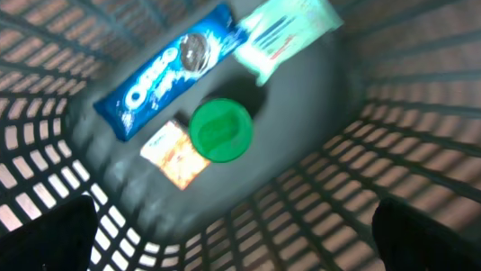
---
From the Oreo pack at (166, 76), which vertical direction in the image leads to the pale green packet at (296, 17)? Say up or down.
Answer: up
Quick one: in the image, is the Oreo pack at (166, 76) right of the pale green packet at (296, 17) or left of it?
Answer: left
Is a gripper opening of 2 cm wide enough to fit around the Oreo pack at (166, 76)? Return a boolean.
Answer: False
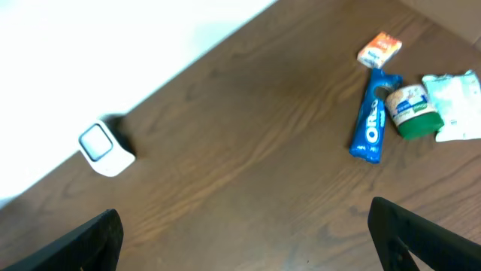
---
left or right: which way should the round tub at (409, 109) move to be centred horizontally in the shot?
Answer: left
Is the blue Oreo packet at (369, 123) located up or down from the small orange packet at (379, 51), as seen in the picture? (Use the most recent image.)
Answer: down
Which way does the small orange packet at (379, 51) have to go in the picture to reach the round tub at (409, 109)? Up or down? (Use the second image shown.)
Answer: down
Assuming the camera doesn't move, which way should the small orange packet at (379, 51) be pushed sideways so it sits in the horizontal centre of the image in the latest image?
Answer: left
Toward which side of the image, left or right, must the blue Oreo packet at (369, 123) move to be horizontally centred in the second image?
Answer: left
